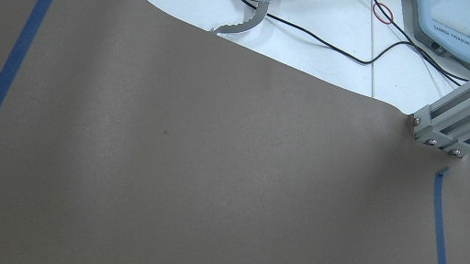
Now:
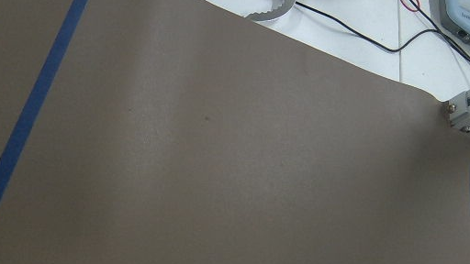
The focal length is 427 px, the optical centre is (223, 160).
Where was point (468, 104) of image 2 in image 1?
[432, 117]
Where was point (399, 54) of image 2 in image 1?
[372, 66]
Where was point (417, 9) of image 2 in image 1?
[390, 22]
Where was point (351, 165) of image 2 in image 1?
[312, 179]
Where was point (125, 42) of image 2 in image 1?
[83, 56]
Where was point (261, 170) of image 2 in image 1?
[219, 184]
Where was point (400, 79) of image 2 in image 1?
[372, 91]
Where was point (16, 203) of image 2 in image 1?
out of view
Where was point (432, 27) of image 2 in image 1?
[405, 39]
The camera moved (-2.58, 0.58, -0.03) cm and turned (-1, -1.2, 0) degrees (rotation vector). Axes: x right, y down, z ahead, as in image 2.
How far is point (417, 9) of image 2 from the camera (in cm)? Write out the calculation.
Match in image 1: (390, 22)
Lens distortion: small
Without the rotation = (390, 22) rotated by (1, 1.2, 0) degrees = (401, 13)
Shift in x = 401 − 417 = -16 px
Pixels from centre = 401 − 223 = 178 px
Depth = (focal length × move right − pixels from centre × move ahead) / shift = (427 × (-2.58) − 178 × (-0.03)) / (-16) = (-1101.66 − (-5.34)) / (-16) = -1096.32 / (-16) = 68.5 cm
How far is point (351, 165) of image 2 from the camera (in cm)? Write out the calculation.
Match in image 1: (312, 179)
Lens distortion: small
Without the rotation = (312, 179) rotated by (1, 1.2, 0) degrees = (321, 172)
Shift in x = 321 − 351 = -30 px
Pixels from centre = 321 − 223 = 98 px
Depth = (focal length × move right − pixels from centre × move ahead) / shift = (427 × (-2.58) − 98 × (-0.03)) / (-30) = (-1101.66 − (-2.94)) / (-30) = -1098.72 / (-30) = 36.6 cm
